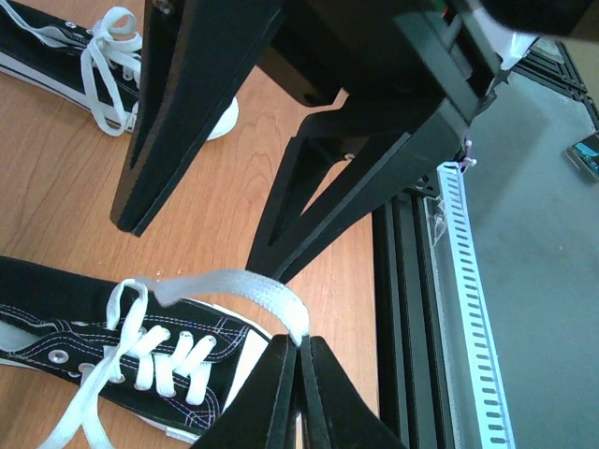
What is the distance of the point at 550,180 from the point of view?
23.52 inches

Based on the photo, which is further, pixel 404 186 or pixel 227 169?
pixel 227 169

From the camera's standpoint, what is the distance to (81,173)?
31.8cm

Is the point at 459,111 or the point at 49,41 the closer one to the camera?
the point at 459,111

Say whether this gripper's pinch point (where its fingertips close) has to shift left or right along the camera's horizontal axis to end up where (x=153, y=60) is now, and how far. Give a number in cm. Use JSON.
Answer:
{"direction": "left", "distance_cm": 4.1}

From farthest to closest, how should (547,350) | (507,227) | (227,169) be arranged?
(507,227) → (547,350) → (227,169)

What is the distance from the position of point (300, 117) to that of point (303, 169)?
0.332 metres

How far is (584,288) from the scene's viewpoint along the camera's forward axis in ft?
1.639

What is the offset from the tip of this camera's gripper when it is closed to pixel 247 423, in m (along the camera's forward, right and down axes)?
(-0.040, -0.008, -0.004)

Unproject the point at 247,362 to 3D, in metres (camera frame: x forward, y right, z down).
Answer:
(0.256, -0.034, 0.095)

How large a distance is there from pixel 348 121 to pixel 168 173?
2.65 inches

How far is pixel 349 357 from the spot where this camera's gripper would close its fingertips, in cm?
25.4

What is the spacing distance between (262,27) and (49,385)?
0.901 ft

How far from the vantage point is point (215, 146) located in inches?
15.11

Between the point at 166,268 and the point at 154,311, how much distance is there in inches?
2.56

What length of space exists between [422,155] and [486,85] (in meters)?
0.038

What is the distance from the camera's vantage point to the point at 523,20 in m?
0.081

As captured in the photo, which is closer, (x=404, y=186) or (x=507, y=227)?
(x=404, y=186)

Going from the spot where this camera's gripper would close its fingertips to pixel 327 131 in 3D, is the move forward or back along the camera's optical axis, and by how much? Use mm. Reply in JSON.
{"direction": "forward", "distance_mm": 37}

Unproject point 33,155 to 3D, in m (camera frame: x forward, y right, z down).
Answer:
(0.309, -0.224, -0.061)

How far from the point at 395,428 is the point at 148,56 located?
1.107 feet

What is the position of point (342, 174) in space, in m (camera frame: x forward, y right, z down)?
(0.112, 0.014, -0.016)

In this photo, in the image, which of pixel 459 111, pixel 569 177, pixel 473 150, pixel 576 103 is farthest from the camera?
pixel 576 103

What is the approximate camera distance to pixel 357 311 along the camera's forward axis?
0.355 m

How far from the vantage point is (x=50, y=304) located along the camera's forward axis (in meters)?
0.233

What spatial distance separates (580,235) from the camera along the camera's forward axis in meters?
0.554

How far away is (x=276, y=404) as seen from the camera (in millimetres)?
63
